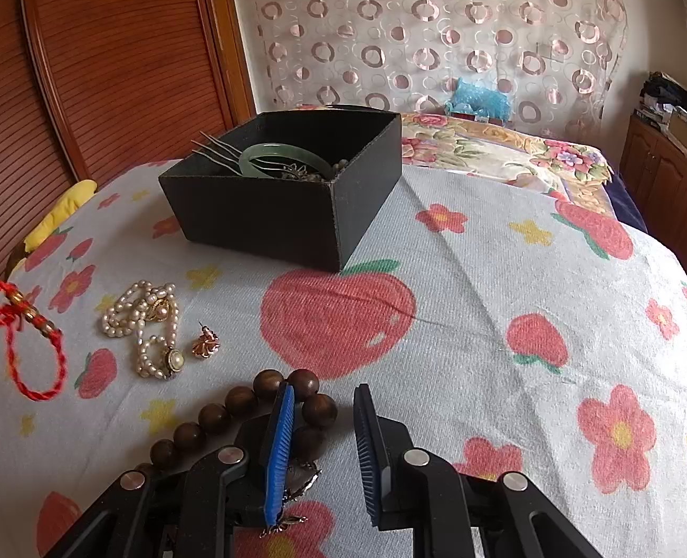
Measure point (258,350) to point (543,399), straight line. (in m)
0.134 metres
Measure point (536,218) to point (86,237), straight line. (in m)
0.422 metres
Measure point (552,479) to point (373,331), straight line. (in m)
0.106 metres
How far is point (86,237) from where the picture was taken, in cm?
26.7 centimetres
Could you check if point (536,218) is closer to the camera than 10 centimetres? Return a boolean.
false
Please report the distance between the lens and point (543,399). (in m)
0.116 metres
